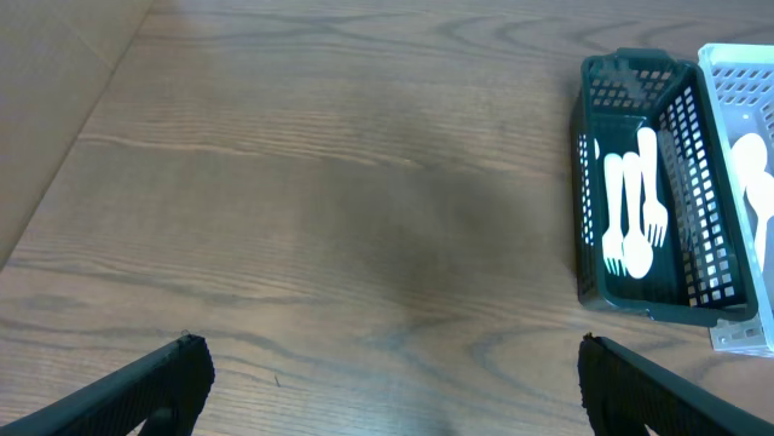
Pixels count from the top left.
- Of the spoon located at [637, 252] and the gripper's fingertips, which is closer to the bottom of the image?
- the gripper's fingertips
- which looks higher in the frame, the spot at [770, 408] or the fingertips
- the fingertips
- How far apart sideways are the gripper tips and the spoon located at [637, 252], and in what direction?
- right: 27.2 cm
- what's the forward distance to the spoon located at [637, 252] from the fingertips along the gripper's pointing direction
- 29.8 cm
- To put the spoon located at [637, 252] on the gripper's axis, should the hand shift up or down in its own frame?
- down
